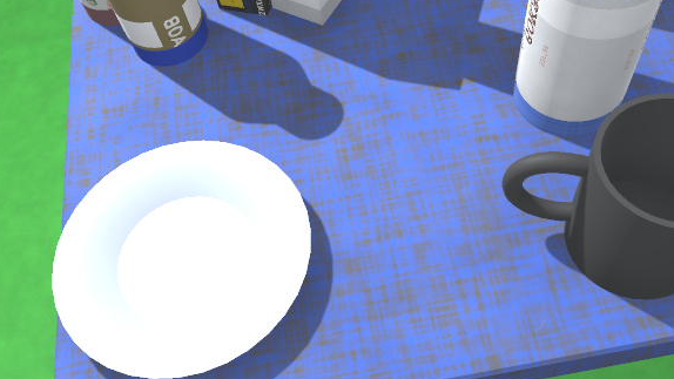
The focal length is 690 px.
The plate located at (181, 259) appears at a camera distance of 384 millimeters.
Relative to the camera, the surface at (601, 95) sits at a depth of 371 millimeters.
In camera coordinates, the mug located at (662, 178) has a depth of 367 millimeters.
The distance between the lens and the surface at (560, 208) is 353 millimeters.
The depth of the surface at (507, 51) is 440 millimeters.
Measured point to point, the plate located at (181, 259) and the mug located at (662, 178) are 264 millimeters apart.
From the viewpoint of this photo, the surface at (527, 114) is 406 millimeters away.
